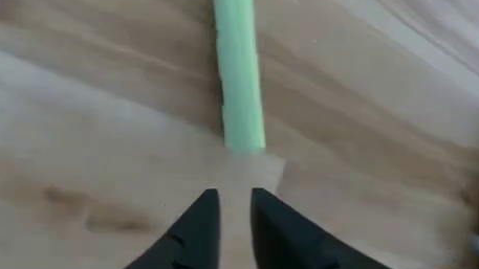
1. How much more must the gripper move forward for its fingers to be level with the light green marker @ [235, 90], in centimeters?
About 5.7 cm, forward only.
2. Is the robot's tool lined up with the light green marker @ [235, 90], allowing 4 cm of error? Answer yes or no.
Yes.
